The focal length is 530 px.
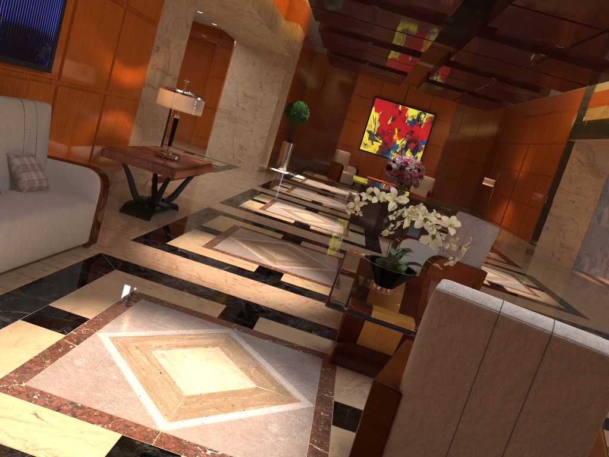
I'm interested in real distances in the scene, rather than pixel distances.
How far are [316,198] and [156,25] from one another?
226 inches

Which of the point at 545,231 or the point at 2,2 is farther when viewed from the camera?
the point at 545,231

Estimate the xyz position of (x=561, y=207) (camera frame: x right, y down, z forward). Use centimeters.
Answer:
(576, 0, 1184)

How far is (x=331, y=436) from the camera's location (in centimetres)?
238

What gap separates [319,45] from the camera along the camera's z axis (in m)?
18.5

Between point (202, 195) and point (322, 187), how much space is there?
6397 millimetres

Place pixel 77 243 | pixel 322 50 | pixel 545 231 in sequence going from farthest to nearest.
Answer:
pixel 322 50, pixel 545 231, pixel 77 243

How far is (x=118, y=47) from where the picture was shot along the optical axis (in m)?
4.87

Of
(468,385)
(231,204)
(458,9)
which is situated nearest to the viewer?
(468,385)

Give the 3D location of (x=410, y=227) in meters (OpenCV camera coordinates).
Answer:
(1.72, 0.33, 8.52)

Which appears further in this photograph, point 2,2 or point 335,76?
point 335,76

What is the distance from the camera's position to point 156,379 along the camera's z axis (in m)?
2.41

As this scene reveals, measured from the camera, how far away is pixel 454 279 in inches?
174

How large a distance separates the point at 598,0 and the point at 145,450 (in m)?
5.52

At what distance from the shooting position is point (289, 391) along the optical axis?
2.66 m

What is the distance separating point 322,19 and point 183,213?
18.1 ft

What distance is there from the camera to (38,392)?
207cm

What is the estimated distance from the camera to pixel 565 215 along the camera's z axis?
11847mm

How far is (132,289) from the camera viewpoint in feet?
11.0

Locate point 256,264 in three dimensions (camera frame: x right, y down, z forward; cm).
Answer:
(-44, 51, 473)

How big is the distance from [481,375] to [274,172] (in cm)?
1188

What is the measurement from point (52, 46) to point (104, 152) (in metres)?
1.21

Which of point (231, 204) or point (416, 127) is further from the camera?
point (416, 127)
